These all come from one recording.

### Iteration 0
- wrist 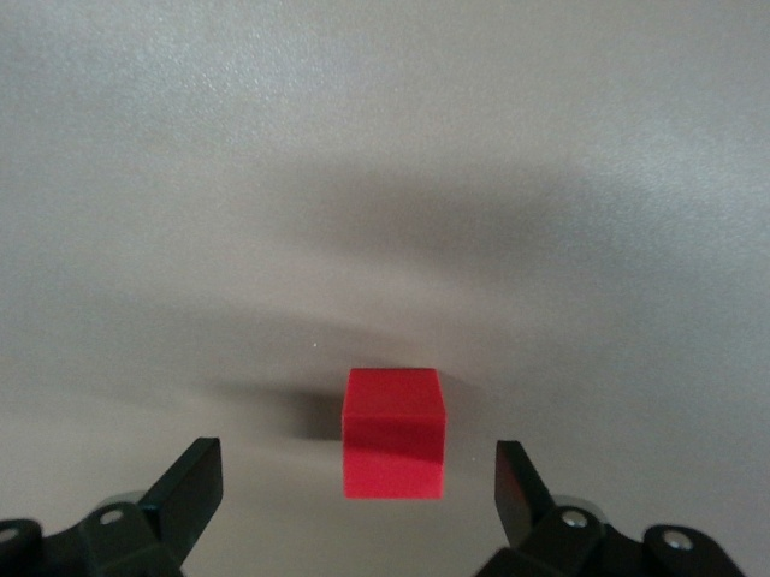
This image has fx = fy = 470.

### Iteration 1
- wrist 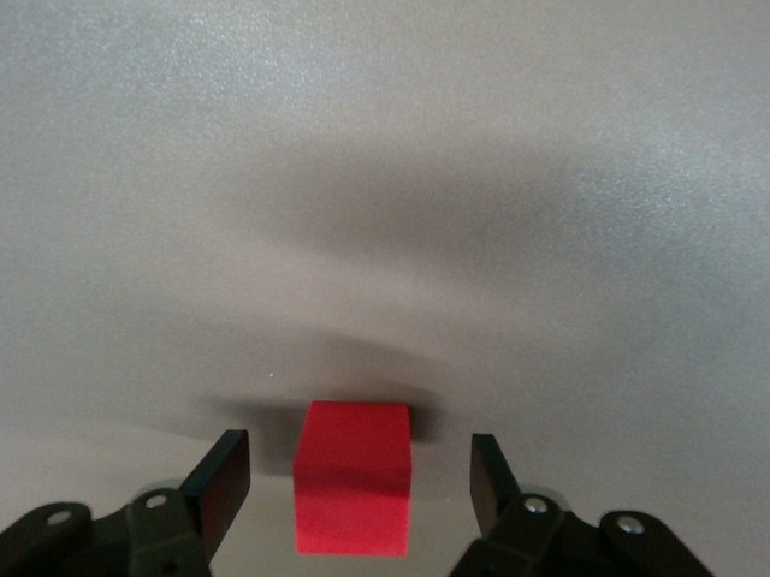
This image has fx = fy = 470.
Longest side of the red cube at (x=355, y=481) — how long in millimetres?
46 mm
